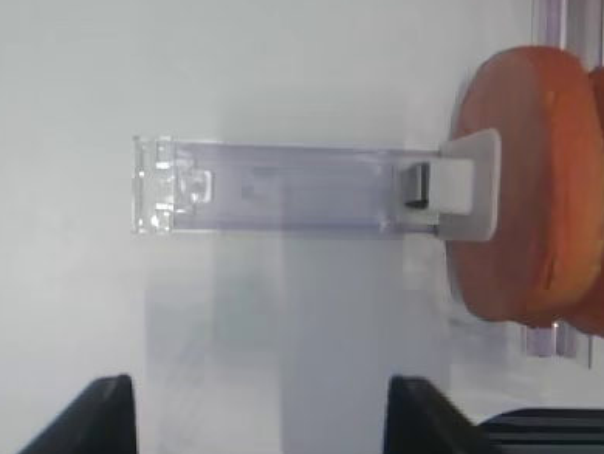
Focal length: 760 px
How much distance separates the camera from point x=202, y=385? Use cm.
30.8 cm, roughly.
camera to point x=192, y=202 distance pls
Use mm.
Looks like 305 mm.
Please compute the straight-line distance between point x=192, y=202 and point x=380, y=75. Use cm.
The distance is about 9.3 cm.
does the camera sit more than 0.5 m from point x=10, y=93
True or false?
false
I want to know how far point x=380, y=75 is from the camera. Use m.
The depth is 0.316 m.
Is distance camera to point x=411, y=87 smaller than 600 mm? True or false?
true
